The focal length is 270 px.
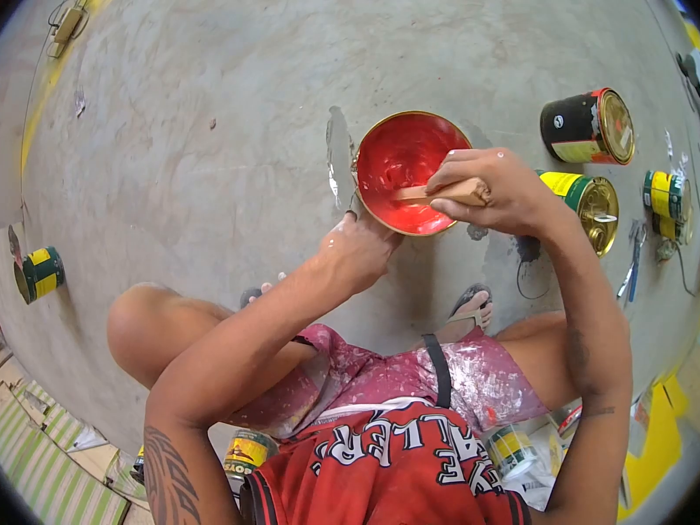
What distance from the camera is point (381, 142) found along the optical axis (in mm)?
376

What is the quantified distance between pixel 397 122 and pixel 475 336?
38.5 cm

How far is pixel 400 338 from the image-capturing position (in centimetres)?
61.8

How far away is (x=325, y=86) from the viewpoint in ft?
1.46

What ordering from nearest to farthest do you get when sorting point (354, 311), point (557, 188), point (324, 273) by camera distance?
point (324, 273) → point (557, 188) → point (354, 311)

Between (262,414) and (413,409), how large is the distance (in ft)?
0.67

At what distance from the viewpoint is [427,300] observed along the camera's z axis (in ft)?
1.92

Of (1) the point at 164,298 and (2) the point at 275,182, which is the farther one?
(2) the point at 275,182

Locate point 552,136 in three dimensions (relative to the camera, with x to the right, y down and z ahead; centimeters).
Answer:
(46.7, -28.5, 43.5)

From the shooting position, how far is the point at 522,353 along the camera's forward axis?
34.3cm

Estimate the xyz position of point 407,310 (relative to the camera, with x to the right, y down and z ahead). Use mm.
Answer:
(131, 109, 593)

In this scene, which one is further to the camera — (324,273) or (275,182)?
(275,182)

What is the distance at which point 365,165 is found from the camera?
390 millimetres

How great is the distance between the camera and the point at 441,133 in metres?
0.36

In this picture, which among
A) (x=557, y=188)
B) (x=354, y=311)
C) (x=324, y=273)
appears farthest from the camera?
(x=354, y=311)

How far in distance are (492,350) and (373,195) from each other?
30.4cm

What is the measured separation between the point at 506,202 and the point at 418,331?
1.505 ft

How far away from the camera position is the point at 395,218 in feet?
1.30

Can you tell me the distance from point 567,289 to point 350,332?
1.511 ft

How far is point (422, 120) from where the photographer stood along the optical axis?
1.174 ft

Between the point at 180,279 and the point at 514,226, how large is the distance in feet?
2.20

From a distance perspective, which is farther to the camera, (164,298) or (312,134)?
(312,134)

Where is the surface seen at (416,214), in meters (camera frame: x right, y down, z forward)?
(0.103, -0.073, 0.402)
